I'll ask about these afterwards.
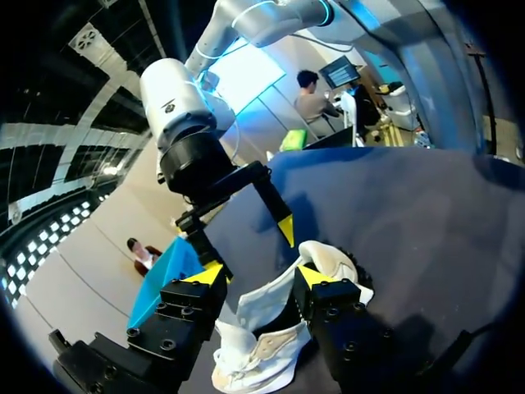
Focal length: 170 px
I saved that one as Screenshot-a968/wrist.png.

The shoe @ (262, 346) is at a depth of 12.2 centimeters.
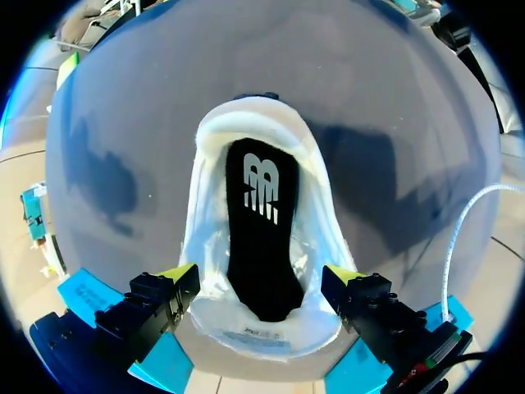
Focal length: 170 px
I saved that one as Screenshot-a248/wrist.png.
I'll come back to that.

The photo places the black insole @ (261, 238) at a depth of 15.1 centimeters.
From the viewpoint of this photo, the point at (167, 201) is 19.8 centimeters away.
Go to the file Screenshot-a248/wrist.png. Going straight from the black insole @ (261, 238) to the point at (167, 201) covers 13.2 centimeters.
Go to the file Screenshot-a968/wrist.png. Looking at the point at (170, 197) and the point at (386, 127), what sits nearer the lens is the point at (386, 127).
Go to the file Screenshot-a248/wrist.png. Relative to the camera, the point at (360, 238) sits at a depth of 18.6 centimeters.
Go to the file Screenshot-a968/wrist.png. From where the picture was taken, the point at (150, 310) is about 31.4 centimeters away.
